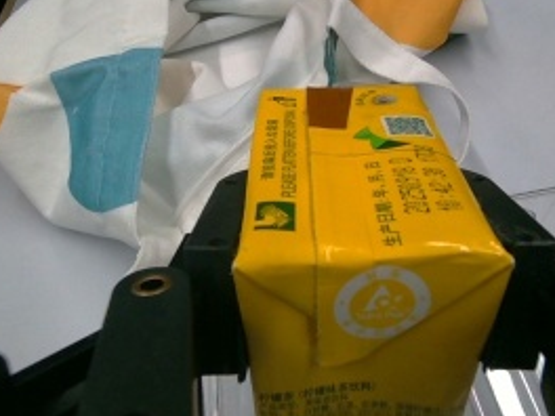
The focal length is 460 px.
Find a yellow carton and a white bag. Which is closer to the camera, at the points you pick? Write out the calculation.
Yellow carton: pixel (373, 267), depth ≈ 6.8 cm
White bag: pixel (104, 93), depth ≈ 22.9 cm
Depths: 6.8 < 22.9
Closer to the camera: yellow carton
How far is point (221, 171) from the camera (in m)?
0.220
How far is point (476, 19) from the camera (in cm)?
31.5
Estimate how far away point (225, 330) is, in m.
0.075
